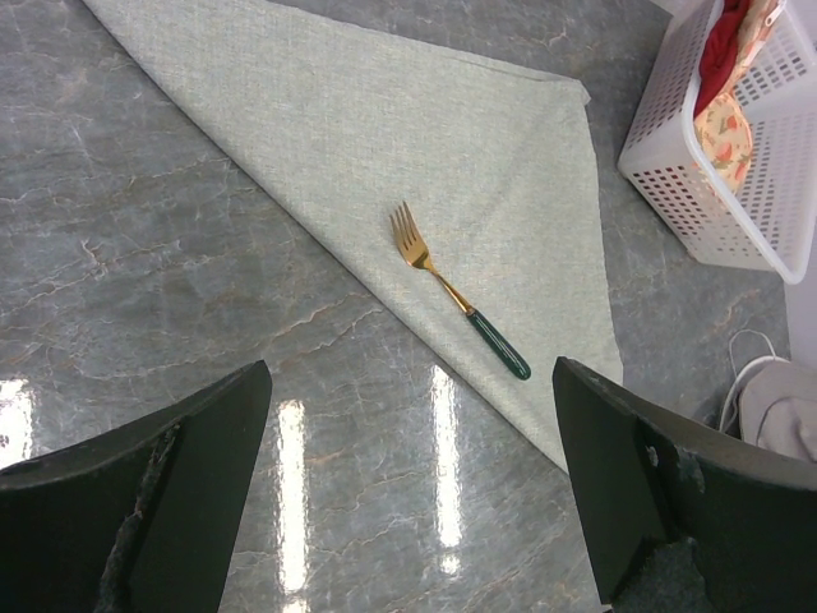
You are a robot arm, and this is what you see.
- Determine if the beige-grey cloth near x=350, y=120 is positioned left of the end effector. Return JSON.
- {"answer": true}
- Estimate how much forward motion is left before the fingertips come level with the fork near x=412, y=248. Use centimeters. Return JSON.
- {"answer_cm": 20.4}
- Tool tip moves 10cm along its heading. Still short of the beige-grey cloth near x=350, y=120 afterwards? Return JSON.
- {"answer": true}
